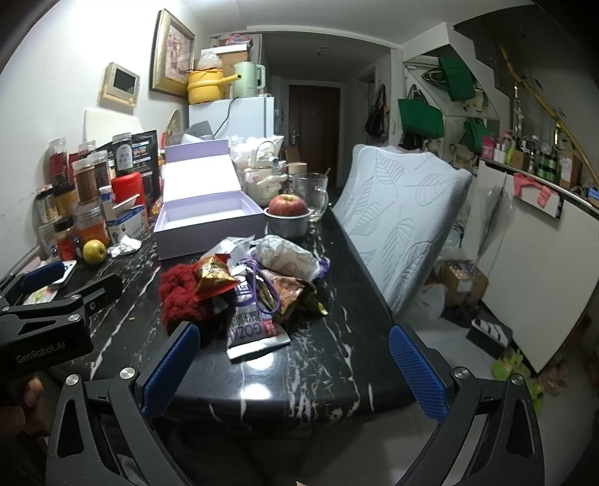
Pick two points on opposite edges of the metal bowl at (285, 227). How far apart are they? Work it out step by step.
Real size ≈ 7.9 cm
Edges: (267, 222), (307, 226)
Apparent size = √((307 − 267)² + (226 − 222)²) = 40 px
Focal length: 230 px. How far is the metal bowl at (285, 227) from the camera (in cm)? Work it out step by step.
Depth = focal length × real size ÷ apparent size = 230 × 7.9 ÷ 40 = 45.4 cm
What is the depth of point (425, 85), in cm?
149.2
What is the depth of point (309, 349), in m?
0.233
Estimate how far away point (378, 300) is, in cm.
30.6
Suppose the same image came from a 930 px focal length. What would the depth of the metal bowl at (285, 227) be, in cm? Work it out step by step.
Depth = focal length × real size ÷ apparent size = 930 × 7.9 ÷ 40 = 183.7 cm
